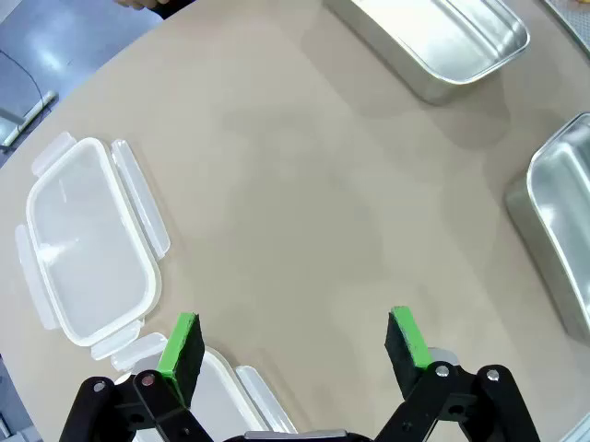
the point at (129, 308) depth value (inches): 10.2
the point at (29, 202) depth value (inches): 11.3
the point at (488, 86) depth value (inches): 9.9
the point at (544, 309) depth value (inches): 8.8
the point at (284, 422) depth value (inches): 9.3
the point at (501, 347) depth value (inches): 8.8
